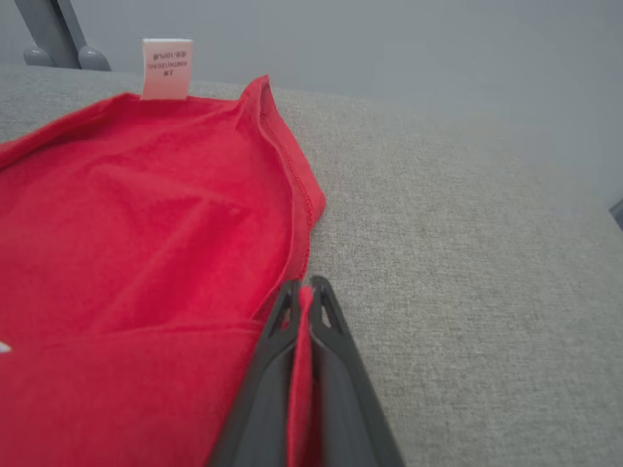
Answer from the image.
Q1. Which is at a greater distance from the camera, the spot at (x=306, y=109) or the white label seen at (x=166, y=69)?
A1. the spot at (x=306, y=109)

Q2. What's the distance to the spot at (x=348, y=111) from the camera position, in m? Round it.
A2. 0.23 metres

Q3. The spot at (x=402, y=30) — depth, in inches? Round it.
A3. 16 inches

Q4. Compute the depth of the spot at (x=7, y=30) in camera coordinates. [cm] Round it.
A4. 42 centimetres

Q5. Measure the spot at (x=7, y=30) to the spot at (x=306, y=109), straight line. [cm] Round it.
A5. 50 centimetres

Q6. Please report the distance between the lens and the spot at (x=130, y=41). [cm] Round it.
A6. 44 centimetres

